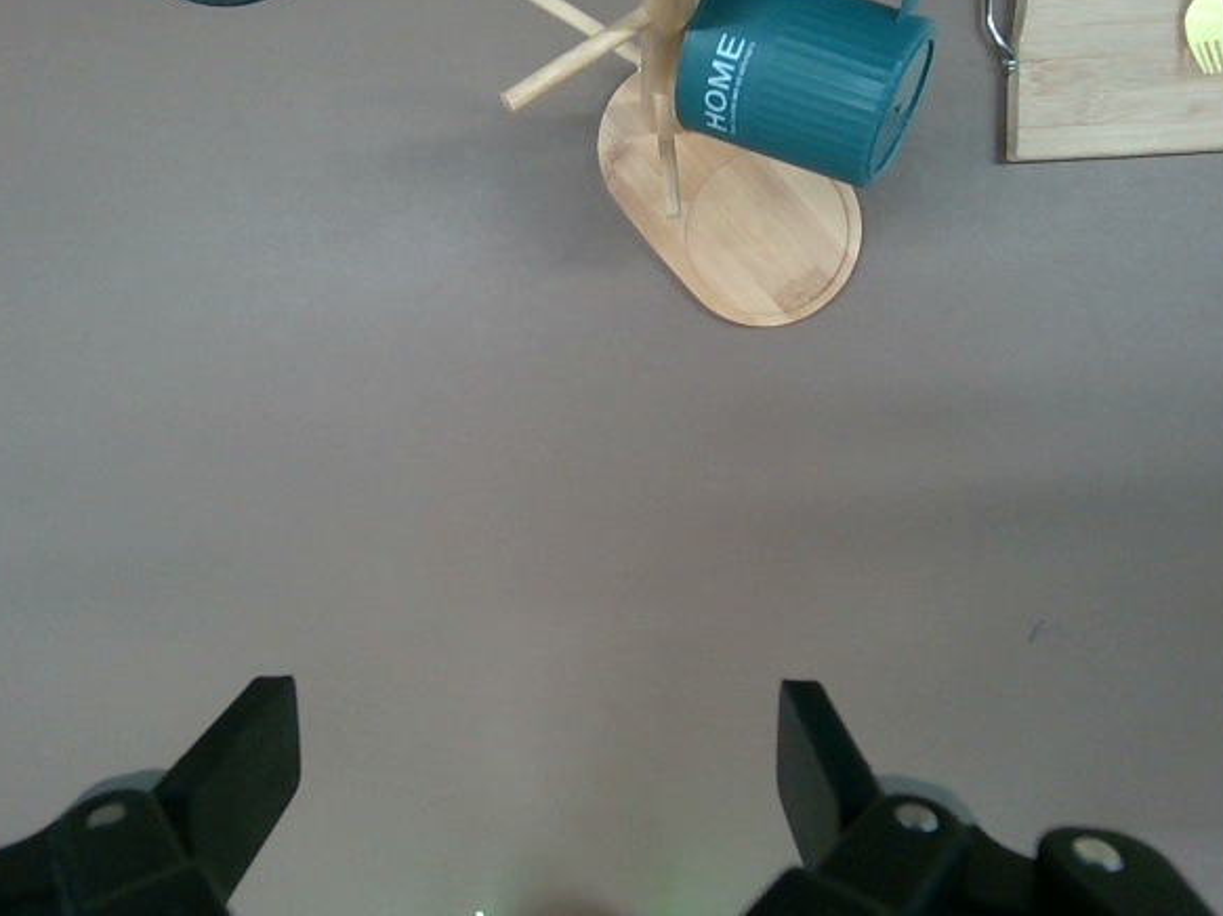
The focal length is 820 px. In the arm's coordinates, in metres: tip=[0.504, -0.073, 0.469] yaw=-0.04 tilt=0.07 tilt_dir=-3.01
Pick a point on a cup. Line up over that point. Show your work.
Cup: at (803, 53)
Where the gripper would land: (616, 440)
Gap right in the picture ≈ 0.092 m
Gap up in the picture ≈ 0.200 m
Picture right, in the arm's axes = (cos(yaw), sin(yaw)) = (cos(-0.04), sin(-0.04)) = (0.999, -0.040)
Picture up, in the arm's axes = (-sin(yaw), cos(yaw)) = (0.040, 0.999)
Move = gap right · picture right + gap up · picture up = 0.092 · (0.999, -0.040) + 0.200 · (0.040, 0.999) = (0.100, 0.196) m
Target = tip + move = (0.504, -0.073) + (0.100, 0.196) = (0.604, 0.123) m
Length of the move = √(0.100² + 0.196²) = 0.220 m
Lined up already (within 0.02 m)? 0.220 ≥ 0.02, so no
